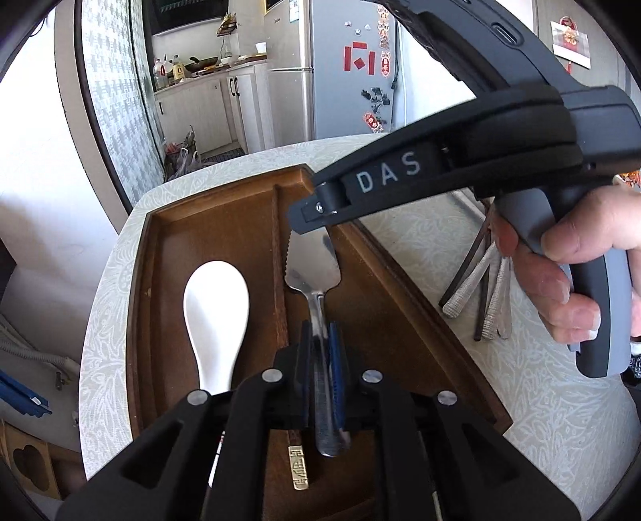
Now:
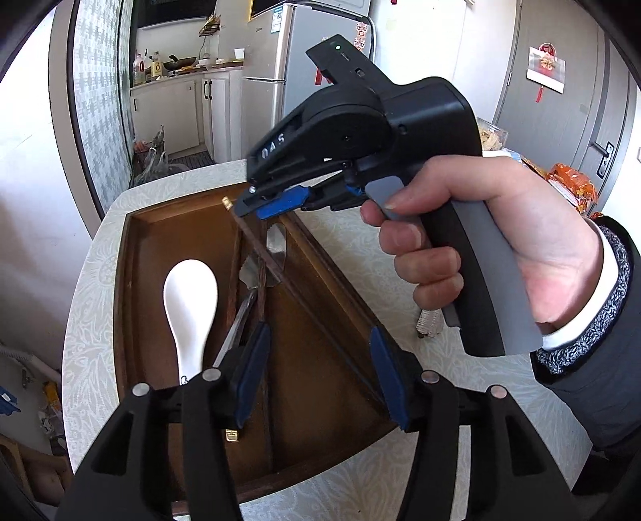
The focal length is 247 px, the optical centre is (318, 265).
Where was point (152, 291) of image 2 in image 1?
[175, 299]
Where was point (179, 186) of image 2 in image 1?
[207, 180]
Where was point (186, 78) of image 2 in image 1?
[210, 78]
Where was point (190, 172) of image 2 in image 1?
[219, 165]
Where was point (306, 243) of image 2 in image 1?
[356, 235]
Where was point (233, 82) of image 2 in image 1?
[259, 76]
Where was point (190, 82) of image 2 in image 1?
[215, 81]
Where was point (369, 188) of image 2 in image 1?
moved
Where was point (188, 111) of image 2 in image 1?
[216, 110]
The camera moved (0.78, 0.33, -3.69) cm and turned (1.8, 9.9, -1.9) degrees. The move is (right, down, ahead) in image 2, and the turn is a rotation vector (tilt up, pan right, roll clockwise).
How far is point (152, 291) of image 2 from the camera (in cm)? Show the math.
In image 1: (175, 299)
Lens distortion: too large to triangulate
Estimated depth ≈ 17.5 cm
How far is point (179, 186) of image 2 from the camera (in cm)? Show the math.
In image 1: (207, 180)
Lens distortion: too large to triangulate
Estimated depth ≈ 31.3 cm
